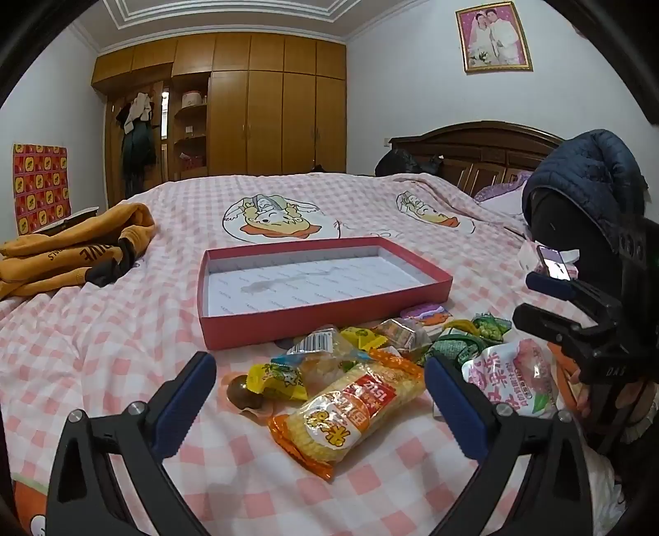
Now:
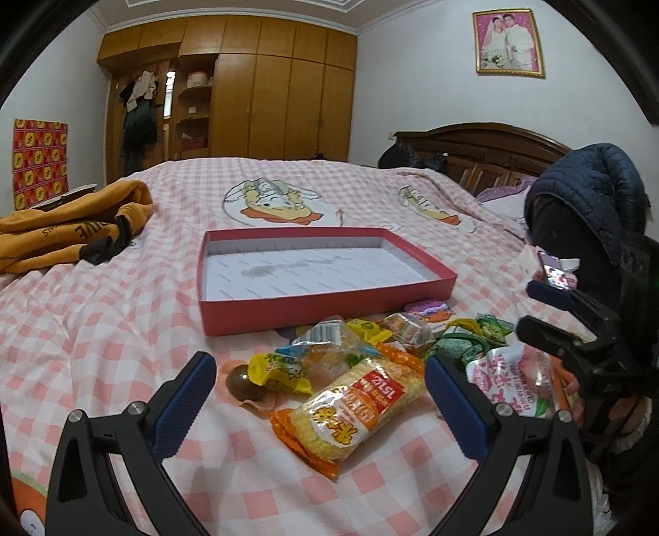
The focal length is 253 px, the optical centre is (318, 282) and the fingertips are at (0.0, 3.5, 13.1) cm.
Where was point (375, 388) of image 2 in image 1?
[367, 392]
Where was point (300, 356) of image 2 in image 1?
[295, 364]
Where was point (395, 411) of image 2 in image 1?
[389, 413]
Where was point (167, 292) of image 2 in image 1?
[171, 310]
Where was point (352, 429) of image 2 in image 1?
[345, 432]
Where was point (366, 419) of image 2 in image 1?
[358, 422]
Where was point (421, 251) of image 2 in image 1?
[418, 257]
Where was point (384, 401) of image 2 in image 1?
[376, 404]
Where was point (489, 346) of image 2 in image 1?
[485, 345]
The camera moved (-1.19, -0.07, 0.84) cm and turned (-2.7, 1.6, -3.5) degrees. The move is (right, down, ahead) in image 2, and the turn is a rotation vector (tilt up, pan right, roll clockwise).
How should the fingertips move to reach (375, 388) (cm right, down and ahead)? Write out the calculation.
Match in image 1: (367, 392)
Lens distortion: too large to triangulate
Depth by eye ~ 13.7 cm
Right of the camera ~ 3.4 cm
Down from the camera ~ 6.3 cm
From the fingertips = (right, down, depth) - fingertips = (3.4, 6.3, 13.7) - (0.0, 3.5, 13.1) = (3.4, 2.8, 0.6) cm
Is that point where the fingertips would close? no
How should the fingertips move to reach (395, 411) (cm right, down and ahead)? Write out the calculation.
Match in image 1: (389, 413)
Lens distortion: too large to triangulate
Depth by eye ~ 13.5 cm
Right of the camera ~ 4.7 cm
Down from the camera ~ 7.9 cm
From the fingertips = (right, down, depth) - fingertips = (4.7, 7.9, 13.5) - (0.0, 3.5, 13.1) = (4.7, 4.4, 0.4) cm
Is that point where the fingertips would close? no
